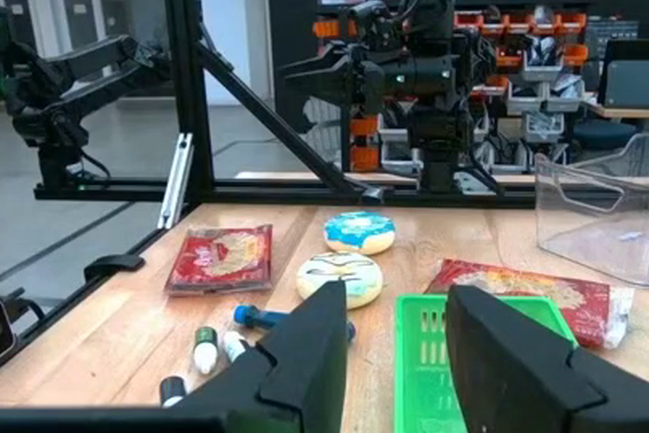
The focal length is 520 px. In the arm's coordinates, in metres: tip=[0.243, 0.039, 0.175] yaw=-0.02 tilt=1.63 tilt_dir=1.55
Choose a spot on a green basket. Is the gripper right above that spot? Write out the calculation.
Green basket: pixel (429, 419)
Spot straight below the gripper: below the image
Offset right in the image ≈ 0.041 m
Offset up in the image ≈ 0.178 m
Image right, in the arm's axes = (cos(yaw), sin(yaw)) = (cos(-0.02), sin(-0.02)) = (1.000, -0.020)
Image up, in the arm's axes = (-sin(yaw), cos(yaw)) = (0.020, 1.000)
Move = offset right * image right + offset up * image up = 0.041 * (1.000, -0.020) + 0.178 * (0.020, 1.000) = (0.045, 0.177) m
Target = tip + move = (0.243, 0.039) + (0.045, 0.177) = (0.288, 0.216) m
Length of the move = sqrt(0.045^2 + 0.177^2) = 0.183 m
Lined up (within 0.02 m)? 0.183 >= 0.02, so no
